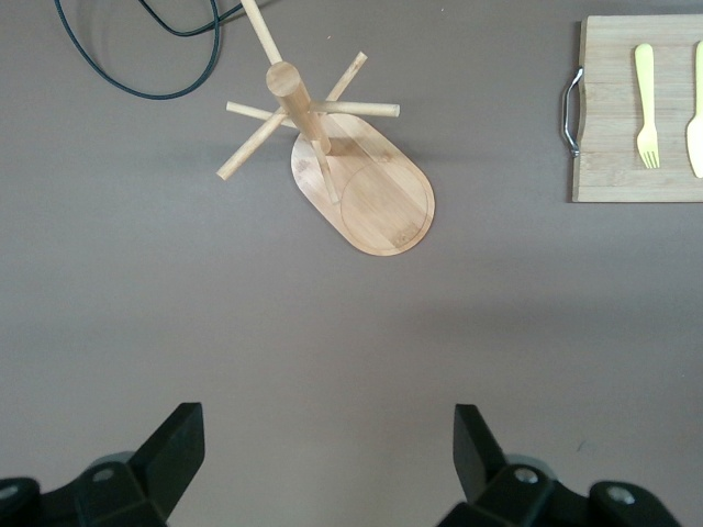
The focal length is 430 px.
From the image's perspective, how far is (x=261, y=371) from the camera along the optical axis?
0.620 metres

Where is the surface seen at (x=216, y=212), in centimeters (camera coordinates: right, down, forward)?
(-19.4, -7.8, 59.7)

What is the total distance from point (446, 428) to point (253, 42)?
0.609 meters

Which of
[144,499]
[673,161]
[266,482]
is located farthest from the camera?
[266,482]

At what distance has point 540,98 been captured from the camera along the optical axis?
22.59 inches

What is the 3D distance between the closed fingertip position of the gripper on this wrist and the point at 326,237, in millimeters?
448

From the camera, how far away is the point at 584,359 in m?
0.611

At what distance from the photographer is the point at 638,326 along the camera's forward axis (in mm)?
605

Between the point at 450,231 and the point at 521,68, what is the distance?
0.237m

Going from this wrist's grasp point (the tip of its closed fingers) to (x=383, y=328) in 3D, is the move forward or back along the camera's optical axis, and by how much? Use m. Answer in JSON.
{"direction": "forward", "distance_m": 0.446}

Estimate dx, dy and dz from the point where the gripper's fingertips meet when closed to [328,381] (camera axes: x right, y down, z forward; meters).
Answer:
(-0.027, 0.103, 0.456)

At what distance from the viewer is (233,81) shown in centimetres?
57.8

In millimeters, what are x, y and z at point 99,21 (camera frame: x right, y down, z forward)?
(-345, -334, 571)

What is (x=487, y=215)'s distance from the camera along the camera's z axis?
592 millimetres

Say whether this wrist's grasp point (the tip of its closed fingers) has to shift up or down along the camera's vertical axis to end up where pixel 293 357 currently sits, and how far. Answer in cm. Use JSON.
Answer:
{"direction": "down", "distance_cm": 6.7}

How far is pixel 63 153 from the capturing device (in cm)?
59.1

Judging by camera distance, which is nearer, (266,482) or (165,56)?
(165,56)

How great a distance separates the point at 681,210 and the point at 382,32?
1.575 ft

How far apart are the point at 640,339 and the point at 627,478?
0.694 feet

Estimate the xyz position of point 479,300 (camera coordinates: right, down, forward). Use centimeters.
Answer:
(17.7, 4.5, 60.4)

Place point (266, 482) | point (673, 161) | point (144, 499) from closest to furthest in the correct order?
1. point (144, 499)
2. point (673, 161)
3. point (266, 482)

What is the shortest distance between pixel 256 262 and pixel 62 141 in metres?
0.319

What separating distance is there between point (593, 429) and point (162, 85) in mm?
788

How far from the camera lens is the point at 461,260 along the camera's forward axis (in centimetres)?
59.9

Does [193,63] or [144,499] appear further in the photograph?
[193,63]

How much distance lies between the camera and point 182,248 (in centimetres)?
60.3

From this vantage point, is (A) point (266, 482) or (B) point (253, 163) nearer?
(B) point (253, 163)
